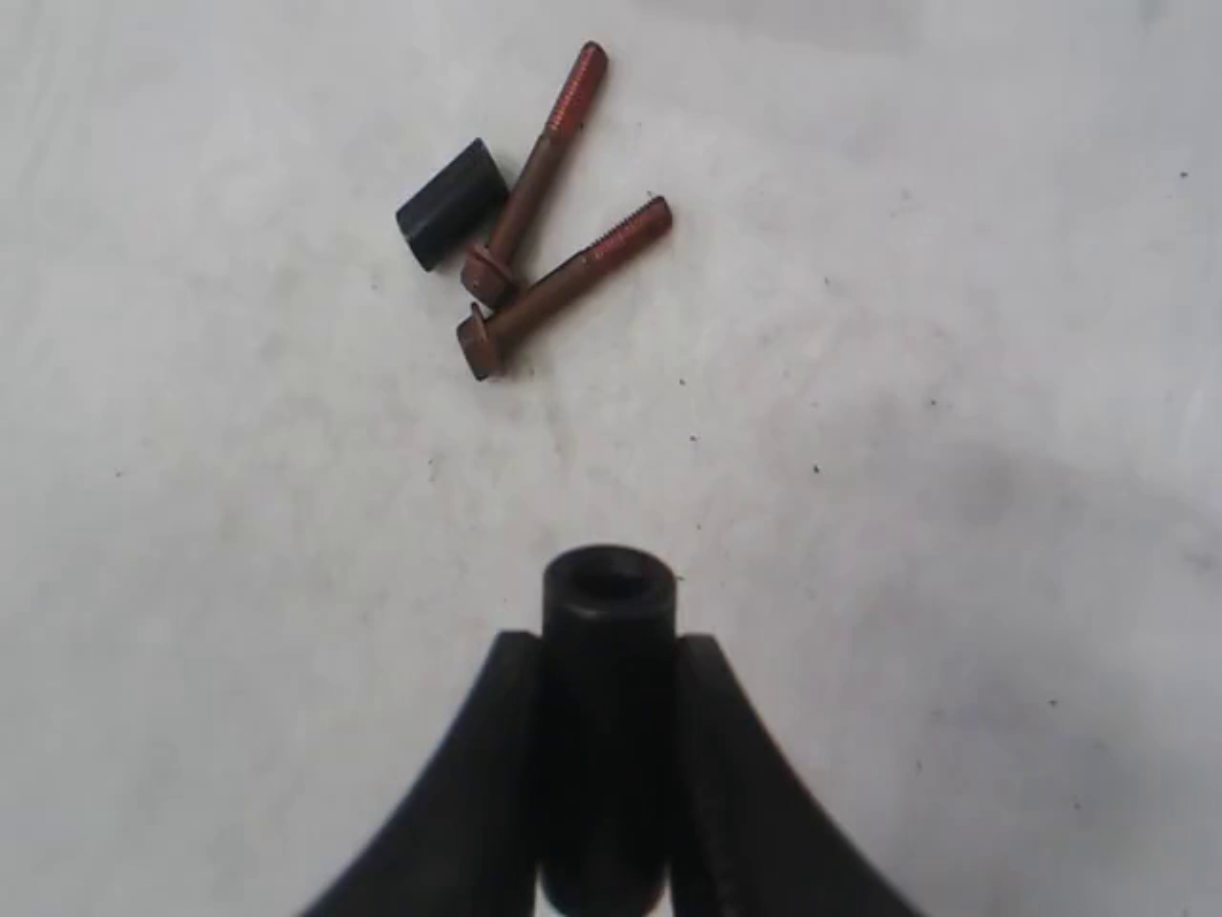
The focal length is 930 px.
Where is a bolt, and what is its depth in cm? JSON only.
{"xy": [489, 281], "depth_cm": 26.0}
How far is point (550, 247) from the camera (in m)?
0.27
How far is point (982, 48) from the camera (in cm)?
26.0
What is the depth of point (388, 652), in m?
0.26
